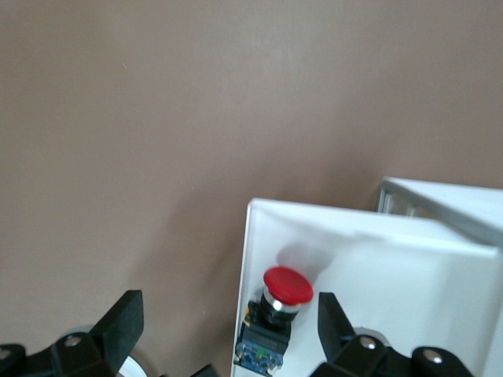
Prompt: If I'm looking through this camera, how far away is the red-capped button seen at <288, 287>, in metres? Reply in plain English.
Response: The red-capped button seen at <288, 287> has a depth from the camera of 0.209 m.

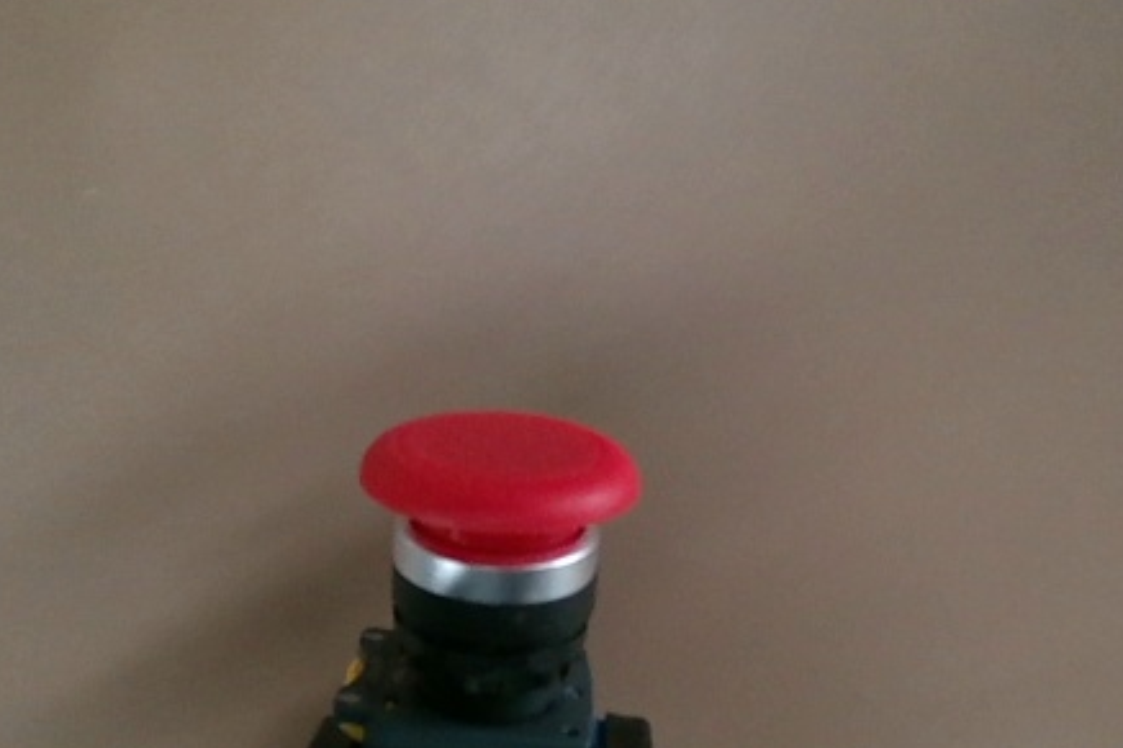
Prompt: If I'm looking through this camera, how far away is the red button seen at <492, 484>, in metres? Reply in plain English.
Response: The red button seen at <492, 484> has a depth from the camera of 0.147 m.

